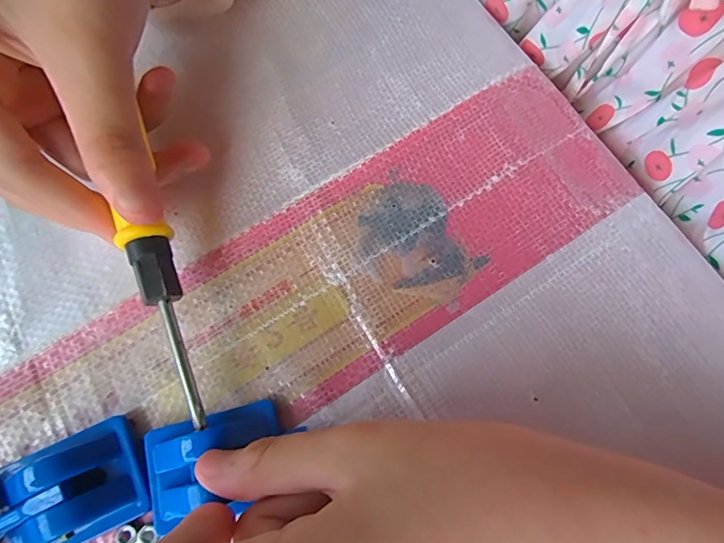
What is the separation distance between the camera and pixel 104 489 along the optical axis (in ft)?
0.478

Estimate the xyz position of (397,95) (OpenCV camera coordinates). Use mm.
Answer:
(16, -75, 191)

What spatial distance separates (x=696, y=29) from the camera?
0.495 feet

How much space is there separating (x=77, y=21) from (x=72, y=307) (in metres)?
0.098

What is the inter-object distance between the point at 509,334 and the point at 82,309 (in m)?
0.161

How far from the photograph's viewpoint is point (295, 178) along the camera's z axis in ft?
0.601

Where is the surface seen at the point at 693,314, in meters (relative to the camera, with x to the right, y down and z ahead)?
(0.125, 0.016, 0.155)

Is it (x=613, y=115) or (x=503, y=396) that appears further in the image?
(x=613, y=115)

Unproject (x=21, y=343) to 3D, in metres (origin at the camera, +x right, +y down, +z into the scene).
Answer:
(-0.124, 0.027, 0.170)

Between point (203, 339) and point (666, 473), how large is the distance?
15.2cm

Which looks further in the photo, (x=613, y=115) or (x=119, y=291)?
(x=613, y=115)

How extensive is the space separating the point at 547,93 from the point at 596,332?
10.6cm

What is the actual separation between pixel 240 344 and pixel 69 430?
66mm

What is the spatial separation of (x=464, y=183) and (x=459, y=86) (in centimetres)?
4.5

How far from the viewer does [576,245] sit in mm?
167

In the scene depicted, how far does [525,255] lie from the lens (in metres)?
0.168

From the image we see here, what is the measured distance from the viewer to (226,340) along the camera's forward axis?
6.52 inches

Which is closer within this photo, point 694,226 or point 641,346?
point 641,346

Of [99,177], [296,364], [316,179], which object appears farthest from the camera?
[316,179]

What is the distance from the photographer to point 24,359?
0.552 ft

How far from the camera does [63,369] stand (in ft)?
0.550

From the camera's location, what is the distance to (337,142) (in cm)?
18.8

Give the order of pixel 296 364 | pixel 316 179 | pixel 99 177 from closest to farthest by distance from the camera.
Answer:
pixel 99 177 < pixel 296 364 < pixel 316 179
